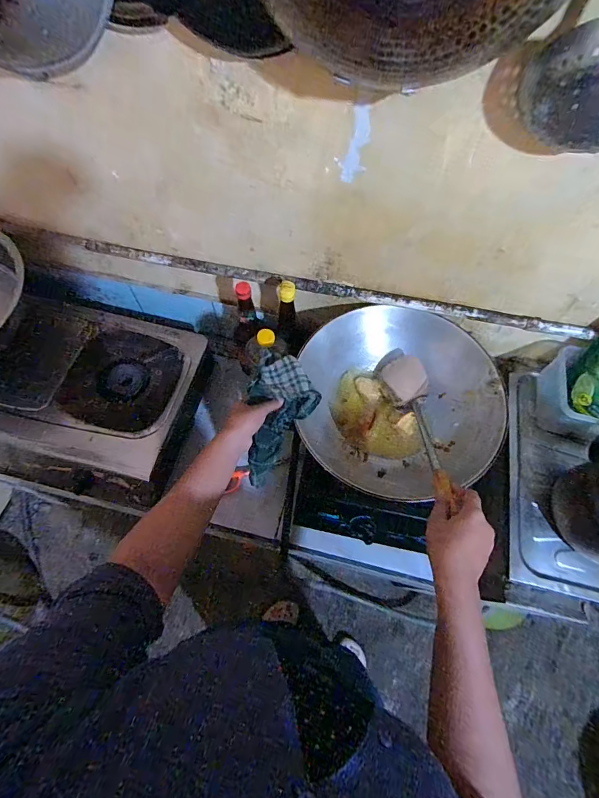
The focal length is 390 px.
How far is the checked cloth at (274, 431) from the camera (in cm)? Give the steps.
Opposite edges: (316, 390), (250, 484)
Actual span ≈ 19.4 cm
Span in pixels = sqrt((316 - 250)^2 + (484 - 390)^2) = 115 px
Distance = focal length * actual span / span in pixels = 390 * 19.4 / 115 = 65.8 cm
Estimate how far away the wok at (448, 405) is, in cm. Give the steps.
Opposite edges: (296, 425), (507, 425)
Actual span ≈ 39.9 cm
Span in pixels = 507 - 296 = 211 px
Distance = focal length * actual span / span in pixels = 390 * 39.9 / 211 = 73.7 cm
